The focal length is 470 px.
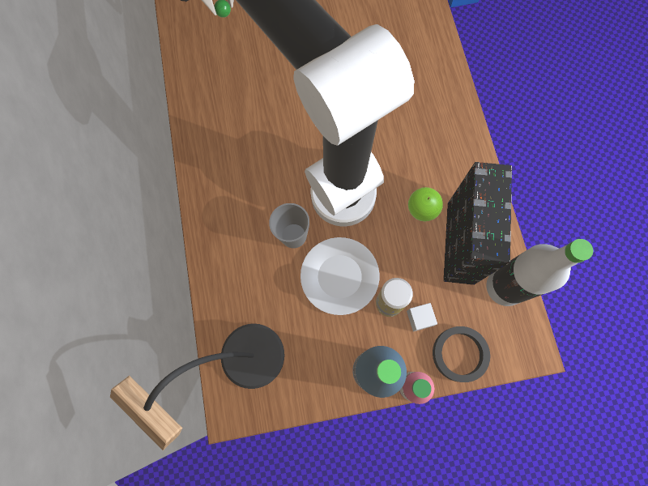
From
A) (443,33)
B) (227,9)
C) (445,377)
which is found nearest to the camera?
(445,377)

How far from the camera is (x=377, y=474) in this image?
1.614 m

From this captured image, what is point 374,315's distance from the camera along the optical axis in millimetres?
926

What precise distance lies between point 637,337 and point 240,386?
4.991 ft

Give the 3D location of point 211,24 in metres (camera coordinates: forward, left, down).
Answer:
(1.110, 0.264, -0.510)

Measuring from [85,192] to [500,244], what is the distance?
0.689m

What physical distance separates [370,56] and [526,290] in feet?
1.536

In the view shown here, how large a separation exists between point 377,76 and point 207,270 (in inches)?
22.29

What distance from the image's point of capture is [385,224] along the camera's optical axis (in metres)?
0.973

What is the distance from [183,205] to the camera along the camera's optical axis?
3.269ft

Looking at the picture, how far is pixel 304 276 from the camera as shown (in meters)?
0.935

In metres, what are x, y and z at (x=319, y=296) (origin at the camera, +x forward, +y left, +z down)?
(0.928, 0.009, 0.105)

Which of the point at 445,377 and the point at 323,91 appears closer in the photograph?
the point at 323,91

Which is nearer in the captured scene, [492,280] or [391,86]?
[391,86]

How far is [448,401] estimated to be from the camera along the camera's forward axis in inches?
65.67

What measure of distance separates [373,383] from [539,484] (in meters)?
1.275

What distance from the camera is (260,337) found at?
904mm

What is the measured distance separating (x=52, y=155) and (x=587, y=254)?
783 millimetres

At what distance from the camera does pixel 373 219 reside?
97.7 centimetres

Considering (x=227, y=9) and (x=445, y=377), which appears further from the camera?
(x=227, y=9)

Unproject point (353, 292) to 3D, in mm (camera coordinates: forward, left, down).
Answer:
(935, -58, 98)

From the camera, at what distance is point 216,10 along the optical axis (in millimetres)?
958

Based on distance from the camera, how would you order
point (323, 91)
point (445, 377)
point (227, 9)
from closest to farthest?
1. point (323, 91)
2. point (445, 377)
3. point (227, 9)
